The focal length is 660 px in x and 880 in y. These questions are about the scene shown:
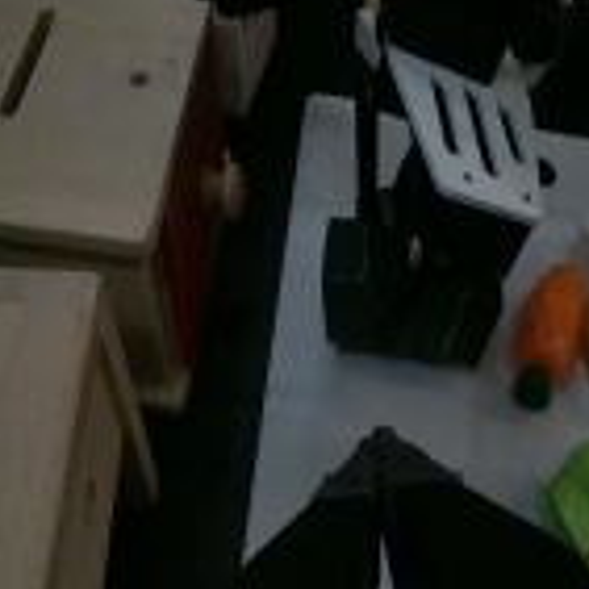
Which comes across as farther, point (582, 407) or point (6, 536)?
point (582, 407)

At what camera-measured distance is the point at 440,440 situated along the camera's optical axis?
1.114ft

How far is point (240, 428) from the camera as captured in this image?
347 millimetres

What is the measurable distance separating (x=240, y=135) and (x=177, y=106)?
0.145m

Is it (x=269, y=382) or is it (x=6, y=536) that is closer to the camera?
(x=6, y=536)

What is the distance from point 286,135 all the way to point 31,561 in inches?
12.11

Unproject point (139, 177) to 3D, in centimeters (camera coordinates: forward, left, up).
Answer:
(29.1, 6.5, 3.7)

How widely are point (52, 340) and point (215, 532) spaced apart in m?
0.128

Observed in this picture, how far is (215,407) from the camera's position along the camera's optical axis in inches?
13.90

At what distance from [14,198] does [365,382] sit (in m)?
0.181

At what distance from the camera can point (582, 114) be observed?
473mm

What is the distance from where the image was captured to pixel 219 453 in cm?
34.0

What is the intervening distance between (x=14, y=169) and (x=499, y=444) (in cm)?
25.1

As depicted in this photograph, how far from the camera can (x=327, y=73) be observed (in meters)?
0.486

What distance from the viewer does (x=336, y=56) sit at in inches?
19.46

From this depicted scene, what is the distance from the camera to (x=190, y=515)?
12.72 inches

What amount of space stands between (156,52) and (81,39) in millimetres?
37

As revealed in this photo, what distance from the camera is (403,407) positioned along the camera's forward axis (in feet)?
1.147

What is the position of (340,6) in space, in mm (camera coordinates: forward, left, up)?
(521, -37, 167)

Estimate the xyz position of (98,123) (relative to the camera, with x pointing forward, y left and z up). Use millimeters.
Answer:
(308, 87, 57)

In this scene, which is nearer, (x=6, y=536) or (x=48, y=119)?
(x=6, y=536)
